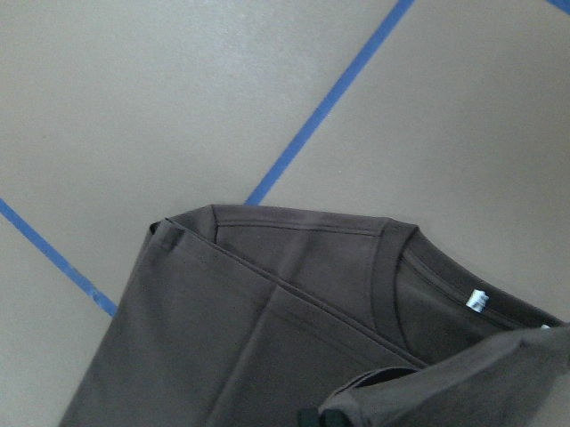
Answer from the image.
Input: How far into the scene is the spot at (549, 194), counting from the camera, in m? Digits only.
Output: 0.279
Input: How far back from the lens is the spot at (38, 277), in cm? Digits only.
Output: 34.9
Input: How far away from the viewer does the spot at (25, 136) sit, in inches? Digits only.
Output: 14.2
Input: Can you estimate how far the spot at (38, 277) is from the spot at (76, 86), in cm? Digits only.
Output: 16.7
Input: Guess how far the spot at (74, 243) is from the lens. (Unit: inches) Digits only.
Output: 13.6
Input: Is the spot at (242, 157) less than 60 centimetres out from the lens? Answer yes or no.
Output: yes
